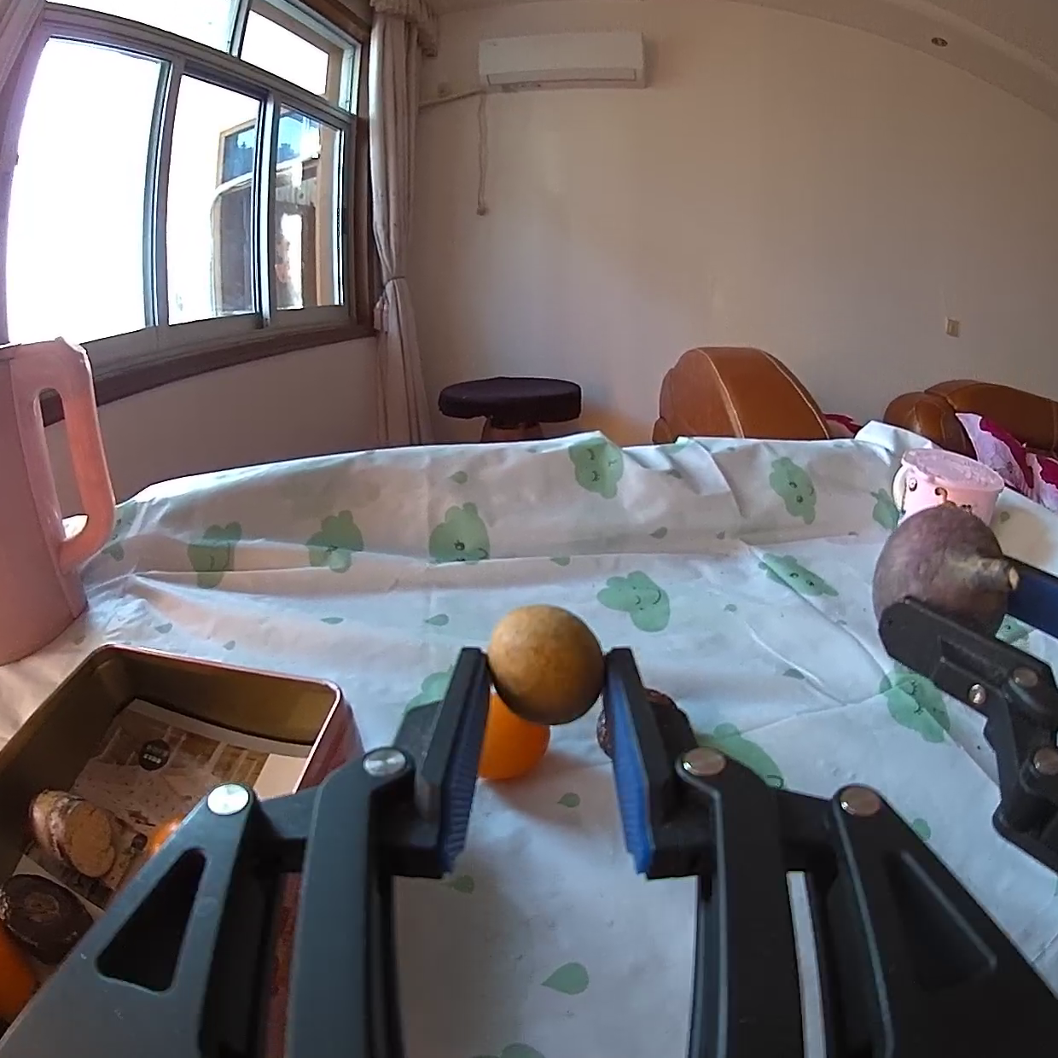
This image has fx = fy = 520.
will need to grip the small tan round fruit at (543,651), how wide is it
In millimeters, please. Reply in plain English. Around 24 millimetres, I'd say.
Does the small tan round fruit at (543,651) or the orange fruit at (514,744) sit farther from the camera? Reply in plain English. Farther: the orange fruit
